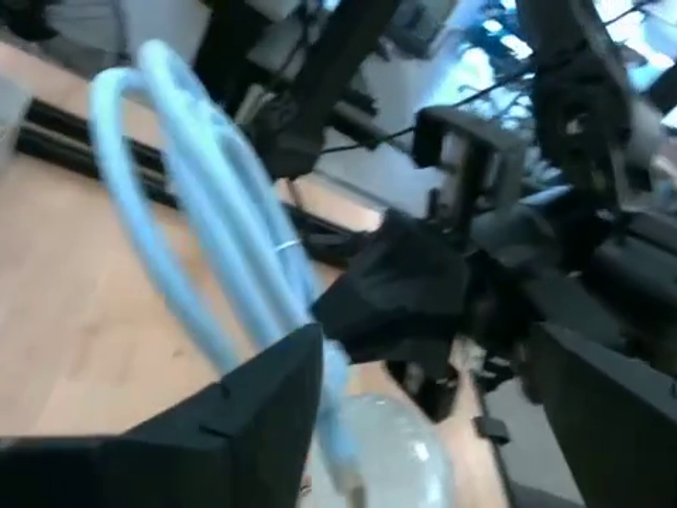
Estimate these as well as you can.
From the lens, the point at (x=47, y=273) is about 41.1 cm away.
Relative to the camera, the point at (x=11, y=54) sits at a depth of 56.6 cm.
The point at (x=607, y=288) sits 22.2 cm from the camera.
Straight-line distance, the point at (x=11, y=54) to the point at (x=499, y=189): 61.2 cm.
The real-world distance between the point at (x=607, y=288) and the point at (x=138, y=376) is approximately 35.5 cm.
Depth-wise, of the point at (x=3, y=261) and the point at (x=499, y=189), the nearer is the point at (x=499, y=189).
